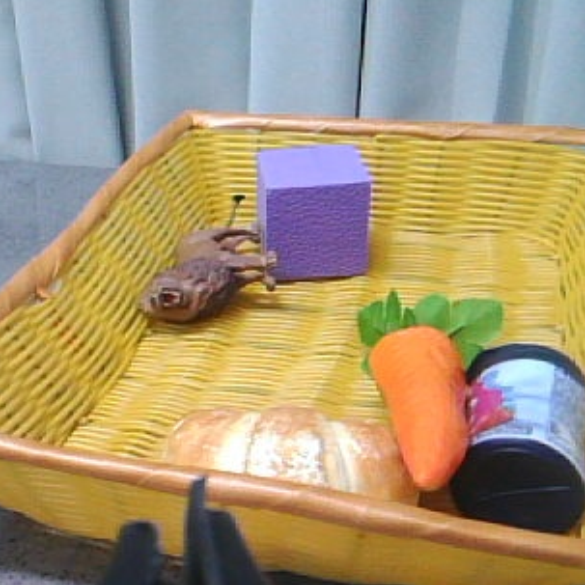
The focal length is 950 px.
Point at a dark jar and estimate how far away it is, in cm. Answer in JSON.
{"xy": [522, 477], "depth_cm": 34.5}
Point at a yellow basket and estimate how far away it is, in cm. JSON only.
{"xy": [49, 400], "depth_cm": 43.6}
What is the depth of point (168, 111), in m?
0.785
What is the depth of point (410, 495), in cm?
33.5
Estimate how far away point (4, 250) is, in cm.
66.3
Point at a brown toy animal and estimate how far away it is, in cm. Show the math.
Pixel: (209, 275)
Edge pixels: (142, 300), (248, 253)
Size in the image = sqrt((248 - 142)**2 + (300 - 253)**2) = 116 px
Real size ~ 6.6 cm
Depth = focal length * real size / size in the image = 950 * 6.6 / 116 = 54.1 cm
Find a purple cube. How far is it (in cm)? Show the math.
Pixel: (315, 194)
Edge pixels: (310, 147), (320, 276)
Size in the image = sqrt((320 - 310)**2 + (276 - 147)**2) = 129 px
Real size ~ 8.0 cm
Depth = focal length * real size / size in the image = 950 * 8.0 / 129 = 58.9 cm
